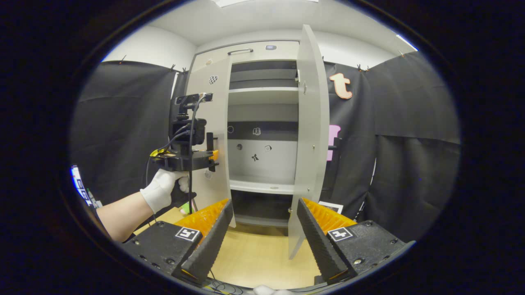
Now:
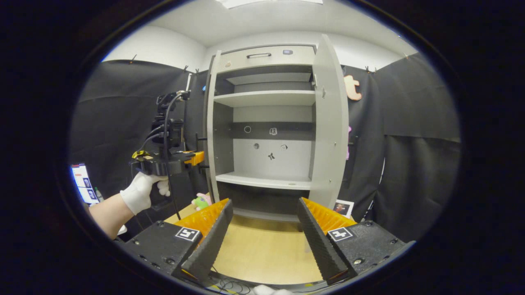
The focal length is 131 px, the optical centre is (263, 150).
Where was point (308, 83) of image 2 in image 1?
[292, 80]
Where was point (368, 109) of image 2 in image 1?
[359, 108]
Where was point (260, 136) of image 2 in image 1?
[243, 136]
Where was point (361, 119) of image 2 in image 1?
[351, 118]
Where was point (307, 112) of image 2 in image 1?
[291, 111]
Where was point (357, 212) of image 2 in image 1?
[348, 214]
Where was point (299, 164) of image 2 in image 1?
[284, 165]
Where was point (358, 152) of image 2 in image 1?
[347, 153]
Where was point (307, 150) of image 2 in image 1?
[292, 151]
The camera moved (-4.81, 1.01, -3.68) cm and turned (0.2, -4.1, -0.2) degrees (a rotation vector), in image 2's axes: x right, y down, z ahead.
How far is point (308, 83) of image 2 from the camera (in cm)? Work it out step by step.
Match in image 1: (292, 80)
Lens distortion: too large to triangulate
Estimated depth: about 68.4 cm
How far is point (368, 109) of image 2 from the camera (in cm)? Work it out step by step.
Match in image 1: (359, 108)
Lens distortion: too large to triangulate
Estimated depth: about 81.2 cm
